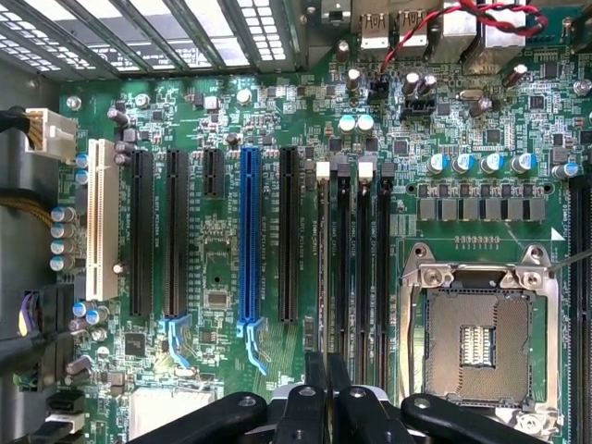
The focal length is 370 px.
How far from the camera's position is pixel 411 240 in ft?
0.618

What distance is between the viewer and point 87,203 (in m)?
0.204

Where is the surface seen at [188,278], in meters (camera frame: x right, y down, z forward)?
(-0.059, 0.029, 0.202)

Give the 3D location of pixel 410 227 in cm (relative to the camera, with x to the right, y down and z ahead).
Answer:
(6.0, 0.0, 18.8)

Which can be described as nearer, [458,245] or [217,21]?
[217,21]

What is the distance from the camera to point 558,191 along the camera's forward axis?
7.09 inches

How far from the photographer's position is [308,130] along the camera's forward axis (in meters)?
0.195

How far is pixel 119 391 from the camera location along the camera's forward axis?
8.05 inches

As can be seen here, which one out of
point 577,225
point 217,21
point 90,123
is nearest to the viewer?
point 217,21

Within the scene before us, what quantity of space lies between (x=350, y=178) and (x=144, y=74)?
128mm

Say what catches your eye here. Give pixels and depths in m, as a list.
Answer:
- ram [322,267]: 0.189 m
- open processor socket [482,334]: 0.183 m

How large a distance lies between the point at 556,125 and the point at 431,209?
75 mm

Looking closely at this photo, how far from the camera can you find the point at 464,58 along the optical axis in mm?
180

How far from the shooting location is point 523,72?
0.171 meters

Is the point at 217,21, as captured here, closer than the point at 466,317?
Yes

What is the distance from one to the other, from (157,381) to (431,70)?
224mm

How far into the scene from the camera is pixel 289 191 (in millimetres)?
189

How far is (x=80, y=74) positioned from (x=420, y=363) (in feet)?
0.792
